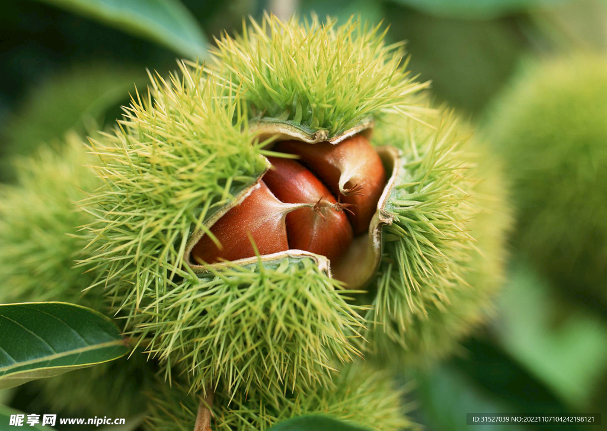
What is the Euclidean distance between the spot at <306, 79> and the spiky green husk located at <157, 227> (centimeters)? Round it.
4 cm.
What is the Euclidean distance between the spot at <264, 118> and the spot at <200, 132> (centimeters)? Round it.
2 cm.
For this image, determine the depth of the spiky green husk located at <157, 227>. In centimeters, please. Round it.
13 cm.
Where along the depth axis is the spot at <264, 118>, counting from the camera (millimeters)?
146 mm.
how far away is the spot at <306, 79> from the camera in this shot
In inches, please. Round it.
5 in.
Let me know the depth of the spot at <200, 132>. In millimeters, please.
129 mm.
